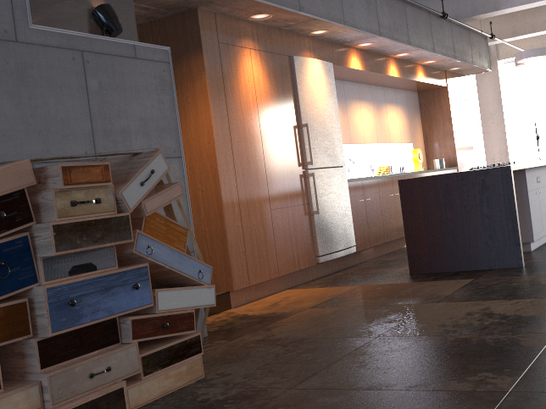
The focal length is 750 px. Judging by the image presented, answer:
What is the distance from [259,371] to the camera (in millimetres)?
4233

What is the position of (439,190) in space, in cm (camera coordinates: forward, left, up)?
(727, -163, 13)

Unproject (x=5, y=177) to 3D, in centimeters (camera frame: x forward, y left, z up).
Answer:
(334, 116, 12)

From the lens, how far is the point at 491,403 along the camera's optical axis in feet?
10.1

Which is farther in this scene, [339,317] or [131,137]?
[339,317]

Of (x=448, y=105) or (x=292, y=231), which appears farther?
(x=448, y=105)

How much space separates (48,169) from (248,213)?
365 cm

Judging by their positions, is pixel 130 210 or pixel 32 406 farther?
pixel 130 210

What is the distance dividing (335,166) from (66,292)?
542cm

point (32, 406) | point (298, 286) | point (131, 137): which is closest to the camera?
point (32, 406)

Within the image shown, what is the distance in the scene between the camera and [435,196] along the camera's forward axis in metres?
7.30

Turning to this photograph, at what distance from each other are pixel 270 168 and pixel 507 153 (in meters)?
11.5

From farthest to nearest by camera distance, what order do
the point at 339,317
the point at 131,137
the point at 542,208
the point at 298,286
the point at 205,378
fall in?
the point at 542,208, the point at 298,286, the point at 339,317, the point at 131,137, the point at 205,378

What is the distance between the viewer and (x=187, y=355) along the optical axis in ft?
13.8

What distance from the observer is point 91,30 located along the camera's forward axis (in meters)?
5.04

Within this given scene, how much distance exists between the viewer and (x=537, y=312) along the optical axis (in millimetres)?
4766

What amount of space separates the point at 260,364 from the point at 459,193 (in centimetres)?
350

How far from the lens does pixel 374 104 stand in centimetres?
1132

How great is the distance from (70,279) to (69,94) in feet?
5.05

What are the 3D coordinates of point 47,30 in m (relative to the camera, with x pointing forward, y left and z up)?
(4.58, 1.35, 1.04)

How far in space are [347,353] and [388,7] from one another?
6.15 meters

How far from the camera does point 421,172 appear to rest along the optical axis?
1120 centimetres

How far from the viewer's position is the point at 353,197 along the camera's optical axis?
9.10m
